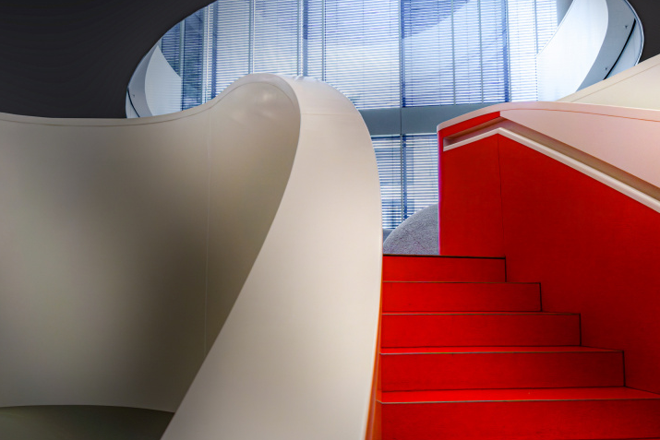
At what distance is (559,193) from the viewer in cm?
300

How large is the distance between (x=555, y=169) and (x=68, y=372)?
3212 millimetres

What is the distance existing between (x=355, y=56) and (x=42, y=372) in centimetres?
760

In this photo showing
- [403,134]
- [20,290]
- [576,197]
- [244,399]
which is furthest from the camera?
[403,134]

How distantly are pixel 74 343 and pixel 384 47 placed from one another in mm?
7617

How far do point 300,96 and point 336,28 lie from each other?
27.5ft

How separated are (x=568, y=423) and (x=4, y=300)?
3.22 metres

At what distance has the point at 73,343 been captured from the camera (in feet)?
11.6

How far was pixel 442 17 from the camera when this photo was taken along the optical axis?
9.56 metres

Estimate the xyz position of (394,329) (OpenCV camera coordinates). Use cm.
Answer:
(28, 49, 250)

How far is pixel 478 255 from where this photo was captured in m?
3.74

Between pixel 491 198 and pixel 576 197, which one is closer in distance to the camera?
pixel 576 197

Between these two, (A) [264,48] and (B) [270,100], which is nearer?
(B) [270,100]

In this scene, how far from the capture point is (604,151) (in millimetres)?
2684

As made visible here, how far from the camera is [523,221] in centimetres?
331

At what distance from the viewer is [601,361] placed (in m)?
2.42

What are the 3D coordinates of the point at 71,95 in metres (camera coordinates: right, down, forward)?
(-2.48, -1.19, 5.17)

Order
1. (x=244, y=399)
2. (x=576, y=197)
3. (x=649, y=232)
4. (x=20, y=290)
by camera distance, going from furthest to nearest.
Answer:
(x=20, y=290)
(x=576, y=197)
(x=649, y=232)
(x=244, y=399)

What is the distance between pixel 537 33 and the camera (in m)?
9.13

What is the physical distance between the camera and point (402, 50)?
31.4 ft

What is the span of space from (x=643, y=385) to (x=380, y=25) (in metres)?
8.38

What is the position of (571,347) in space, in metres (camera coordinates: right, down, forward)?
(1.13, 0.59, 2.67)

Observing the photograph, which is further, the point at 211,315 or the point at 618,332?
the point at 211,315
